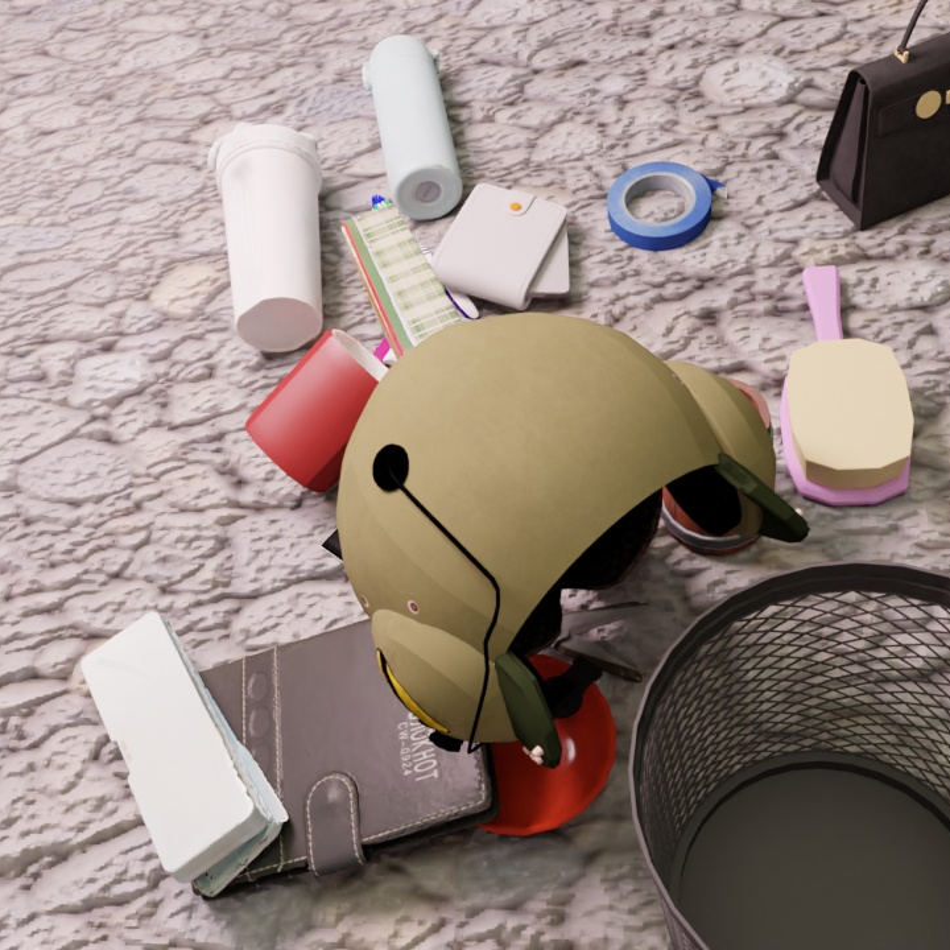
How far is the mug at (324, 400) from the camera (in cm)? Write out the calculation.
Edge pixels: (376, 357), (279, 468)
Real span parallel to the image plane ≈ 11.3 cm
Span in the image = √((376 − 279)² + (468 − 357)²) = 147 px
Focal length ≈ 1210 px
Depth = focal length × real span / span in the image = 1210 × 11.3 / 147 = 93.0 cm
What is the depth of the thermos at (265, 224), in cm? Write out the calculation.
Edge pixels: (257, 124), (294, 350)
Real span parallel to the image plane ≈ 20.0 cm
Span in the image = √((294 − 257)² + (350 − 124)²) = 229 px
Depth = focal length × real span / span in the image = 1210 × 20.0 / 229 = 105.7 cm
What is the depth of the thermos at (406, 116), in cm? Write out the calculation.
Edge pixels: (392, 36), (432, 219)
Real span parallel to the image plane ≈ 17.5 cm
Span in the image = √((432 − 392)² + (219 − 36)²) = 187 px
Depth = focal length × real span / span in the image = 1210 × 17.5 / 187 = 113.2 cm
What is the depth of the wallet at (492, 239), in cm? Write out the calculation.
Edge pixels: (433, 252), (567, 252)
Real span parallel to the image plane ≈ 11.4 cm
Span in the image = 567 − 433 = 134 px
Depth = focal length × real span / span in the image = 1210 × 11.4 / 134 = 102.9 cm
